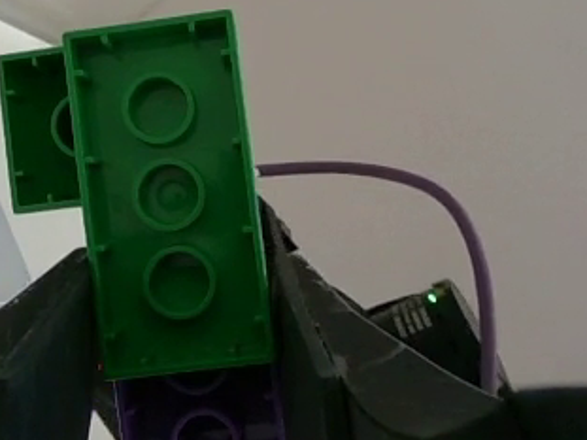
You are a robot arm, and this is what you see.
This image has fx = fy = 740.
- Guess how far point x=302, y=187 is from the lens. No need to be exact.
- 0.87 metres
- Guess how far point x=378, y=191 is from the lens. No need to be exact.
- 0.84 metres
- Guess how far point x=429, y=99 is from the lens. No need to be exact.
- 0.84 metres
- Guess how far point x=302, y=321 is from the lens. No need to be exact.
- 0.11 metres
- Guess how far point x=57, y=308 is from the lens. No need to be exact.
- 0.11 metres
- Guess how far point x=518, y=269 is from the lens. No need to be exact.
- 0.80 metres
